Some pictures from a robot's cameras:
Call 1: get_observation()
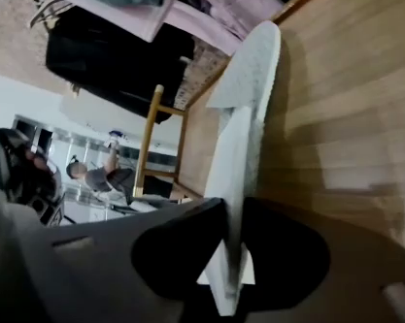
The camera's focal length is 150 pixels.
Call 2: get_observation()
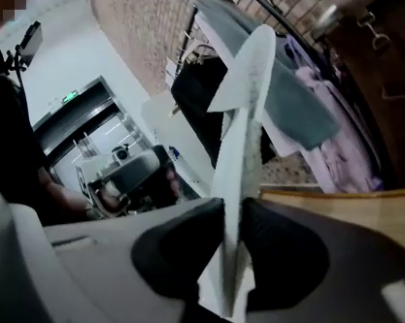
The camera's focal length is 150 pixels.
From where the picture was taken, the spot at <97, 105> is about 2.483 meters away.
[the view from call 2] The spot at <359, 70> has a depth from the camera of 0.145 meters.
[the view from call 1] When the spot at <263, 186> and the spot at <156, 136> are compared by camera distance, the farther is the spot at <156, 136>.
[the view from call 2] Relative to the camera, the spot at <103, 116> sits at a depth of 2.581 meters.
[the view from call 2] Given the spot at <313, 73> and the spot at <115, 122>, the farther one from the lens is the spot at <115, 122>.
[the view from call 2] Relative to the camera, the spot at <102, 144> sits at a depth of 2.596 meters.
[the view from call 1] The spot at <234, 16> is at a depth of 0.224 meters.
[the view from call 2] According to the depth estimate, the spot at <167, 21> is 0.900 meters from the camera.
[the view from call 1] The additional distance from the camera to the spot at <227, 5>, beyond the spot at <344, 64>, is 0.131 meters.
